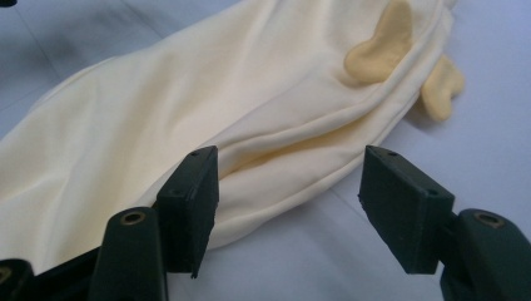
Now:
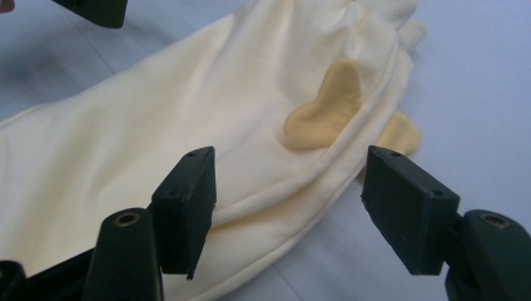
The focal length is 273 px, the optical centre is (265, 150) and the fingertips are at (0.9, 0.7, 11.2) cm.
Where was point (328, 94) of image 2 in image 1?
[384, 31]
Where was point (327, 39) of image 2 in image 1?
out of view
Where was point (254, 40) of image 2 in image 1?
[303, 2]
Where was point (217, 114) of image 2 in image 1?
[271, 66]
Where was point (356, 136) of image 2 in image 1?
[408, 72]
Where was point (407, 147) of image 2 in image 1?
[453, 87]
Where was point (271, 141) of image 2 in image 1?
[330, 78]
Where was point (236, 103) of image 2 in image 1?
[288, 57]
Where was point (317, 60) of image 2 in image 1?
[366, 12]
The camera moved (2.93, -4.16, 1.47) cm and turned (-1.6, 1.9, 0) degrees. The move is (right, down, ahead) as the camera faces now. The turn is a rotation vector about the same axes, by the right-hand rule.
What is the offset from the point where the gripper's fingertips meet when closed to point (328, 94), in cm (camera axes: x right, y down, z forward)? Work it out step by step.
Same point in image 1: (384, 31)
Lens distortion: small
With the camera's turn undone = (384, 31) rotated by (1.6, -1.9, 0) degrees = (375, 24)
Parallax in y = 24 − 94 = -70 px
Pixels from centre = 24 − 150 = -126 px
Depth = (focal length × move down − pixels from centre × move ahead) ÷ parallax = (273 × (-4.16) − (-126) × 1.47) ÷ (-70) = (-1135.68 − (-185.22)) ÷ (-70) = -950.46 ÷ (-70) = 13.6 cm
Right of the camera = (x − centre x) × depth ÷ focal length = (328 − 265) × 13.6 ÷ 273 = 3.1 cm
Down from the camera = (y − centre y) × depth ÷ focal length = (94 − 150) × 13.6 ÷ 273 = -2.8 cm
From the fingertips = (right, down, depth) − fingertips = (3.1, -2.8, 13.6) − (0.9, 0.7, 11.2) = (2.2, -3.5, 2.4) cm
Between the fingers? no
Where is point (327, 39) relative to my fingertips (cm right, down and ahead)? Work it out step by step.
Same point in image 1: out of view, so can't triangulate
Depth by eye ≈ 15.7 cm
Right of the camera = (x − centre x) × depth ÷ focal length = (327 − 265) × 15.7 ÷ 273 = 3.6 cm
Down from the camera = (y − centre y) × depth ÷ focal length = (39 − 150) × 15.7 ÷ 273 = -6.4 cm
From the fingertips = (right, down, depth) − fingertips = (3.6, -6.4, 15.7) − (0.9, 0.7, 11.2) = (2.7, -7.1, 4.5) cm
Between the fingers? no
